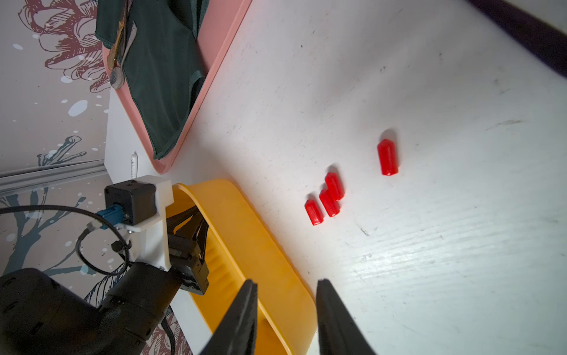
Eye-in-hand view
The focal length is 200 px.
(1) How far away from the viewer does pixel (138, 118) sit?
a) 0.817 m b) 0.196 m c) 0.401 m
Solution: c
(2) Would you say pixel (433, 199) is behind pixel (405, 262), depth-wise, from the camera's view?
a) Yes b) No
Solution: b
(3) depth from camera for pixel (88, 110)
a) 0.531 m b) 1.118 m
Solution: a
(4) What is the depth value of pixel (270, 45)?
a) 0.086 m b) 0.188 m c) 0.906 m d) 0.413 m
Solution: b
(5) What's the range from the camera to pixel (202, 119)?
a) 0.820 m b) 0.479 m c) 0.279 m
Solution: c
(6) Pixel (511, 18) is how far from pixel (88, 110)?
a) 1.507 m b) 2.937 m c) 5.725 m d) 0.773 m
Solution: d
(7) I'd like to know the distance between pixel (433, 199) and pixel (138, 118).
a) 0.491 m b) 0.335 m
Solution: a
